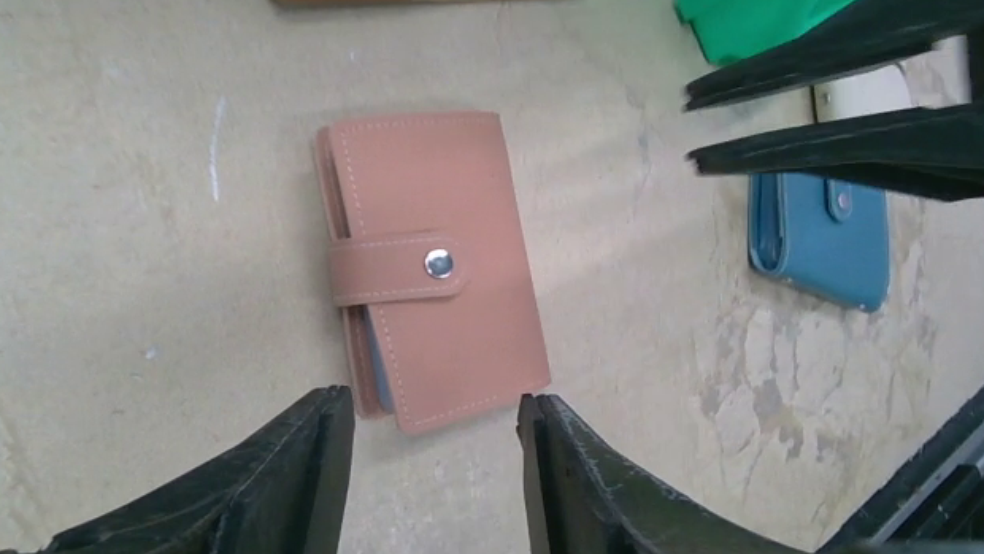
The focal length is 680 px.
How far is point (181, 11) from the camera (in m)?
0.225
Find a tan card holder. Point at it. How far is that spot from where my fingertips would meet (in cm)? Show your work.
Where the fingertips would meet: at (435, 405), depth: about 14.8 cm
Tan card holder: at (430, 272), depth: about 22.9 cm
Ahead = object depth - fingertip depth = 22.9 - 14.8 = 8.1 cm
Right of the fingertips: about -0.6 cm
Down from the fingertips: about -3.1 cm
Straight-line distance = sqrt(ahead^2 + right^2 + down^2) = sqrt(8.1^2 + (-0.6)^2 + (-3.1)^2) = 8.7 cm
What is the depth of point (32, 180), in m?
0.196
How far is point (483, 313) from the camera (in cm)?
24.1
